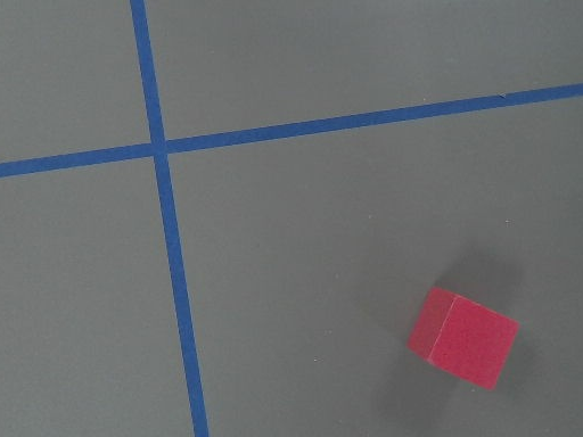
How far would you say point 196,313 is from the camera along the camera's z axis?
0.390 m

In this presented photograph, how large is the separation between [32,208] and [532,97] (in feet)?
1.268

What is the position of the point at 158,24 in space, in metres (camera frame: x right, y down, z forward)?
(-0.098, -0.144, 0.393)

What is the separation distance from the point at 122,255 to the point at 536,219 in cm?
31.6

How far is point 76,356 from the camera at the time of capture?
384 millimetres

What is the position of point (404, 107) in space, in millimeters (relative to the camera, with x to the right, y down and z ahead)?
(88, -86, 403)

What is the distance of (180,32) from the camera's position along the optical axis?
394mm

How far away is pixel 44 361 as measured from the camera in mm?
382

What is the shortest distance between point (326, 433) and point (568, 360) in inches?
7.75

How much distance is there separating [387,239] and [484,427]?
0.161 m

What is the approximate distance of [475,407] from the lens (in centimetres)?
40.1

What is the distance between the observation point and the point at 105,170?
388mm

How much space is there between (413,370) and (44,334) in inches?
10.57

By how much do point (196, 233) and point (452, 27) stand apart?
0.255 metres

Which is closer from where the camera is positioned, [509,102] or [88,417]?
[88,417]

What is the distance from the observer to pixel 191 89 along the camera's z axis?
0.393m

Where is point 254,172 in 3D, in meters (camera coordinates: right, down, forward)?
(-0.027, -0.034, 0.395)

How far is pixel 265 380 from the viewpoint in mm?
392

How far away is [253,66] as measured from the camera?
396 mm
